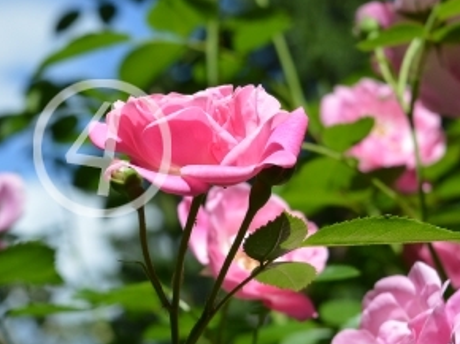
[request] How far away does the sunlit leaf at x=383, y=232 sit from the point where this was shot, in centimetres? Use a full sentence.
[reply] The camera is separated from the sunlit leaf at x=383, y=232 by 42.5 centimetres.
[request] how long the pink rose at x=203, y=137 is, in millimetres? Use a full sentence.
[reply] The length of the pink rose at x=203, y=137 is about 61 millimetres.
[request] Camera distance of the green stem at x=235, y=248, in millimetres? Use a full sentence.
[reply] The green stem at x=235, y=248 lies at roughly 419 millimetres from the camera.
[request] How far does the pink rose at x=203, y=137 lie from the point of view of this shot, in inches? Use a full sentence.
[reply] The distance between the lens and the pink rose at x=203, y=137 is 16.7 inches.
